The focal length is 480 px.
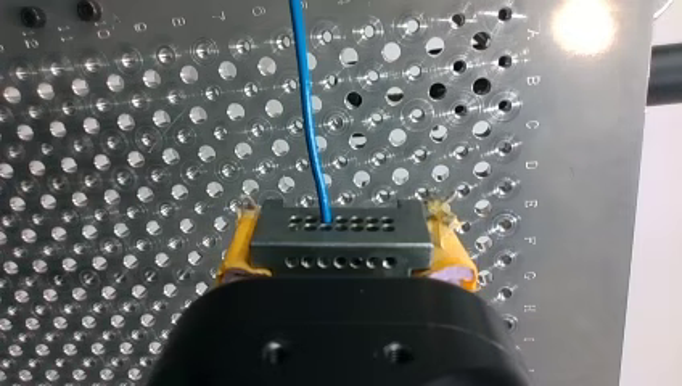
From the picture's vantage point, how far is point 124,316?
11.72 inches

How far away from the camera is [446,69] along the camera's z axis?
245mm

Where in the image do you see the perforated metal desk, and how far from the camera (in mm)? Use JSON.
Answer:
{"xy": [105, 121], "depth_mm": 257}

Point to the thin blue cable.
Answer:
(309, 113)

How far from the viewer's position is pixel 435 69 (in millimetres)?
246

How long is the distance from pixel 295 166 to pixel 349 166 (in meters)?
0.03

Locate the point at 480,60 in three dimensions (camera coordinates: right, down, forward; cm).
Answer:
(6.8, -7.3, 24.1)

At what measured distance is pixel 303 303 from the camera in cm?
8.3

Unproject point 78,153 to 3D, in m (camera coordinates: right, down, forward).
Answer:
(-0.144, -0.029, 0.265)

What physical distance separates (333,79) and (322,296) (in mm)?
189

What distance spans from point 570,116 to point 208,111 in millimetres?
184

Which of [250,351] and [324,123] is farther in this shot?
[324,123]

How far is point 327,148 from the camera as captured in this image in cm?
26.6

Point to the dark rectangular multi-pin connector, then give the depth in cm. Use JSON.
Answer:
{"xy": [336, 250], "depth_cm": 10.8}

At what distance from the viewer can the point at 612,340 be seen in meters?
0.29

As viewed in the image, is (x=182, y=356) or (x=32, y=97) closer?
(x=182, y=356)

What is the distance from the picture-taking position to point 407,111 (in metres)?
0.26

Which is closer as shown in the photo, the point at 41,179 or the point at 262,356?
the point at 262,356

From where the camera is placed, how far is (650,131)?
26.6cm

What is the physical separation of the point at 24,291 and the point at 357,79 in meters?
0.24
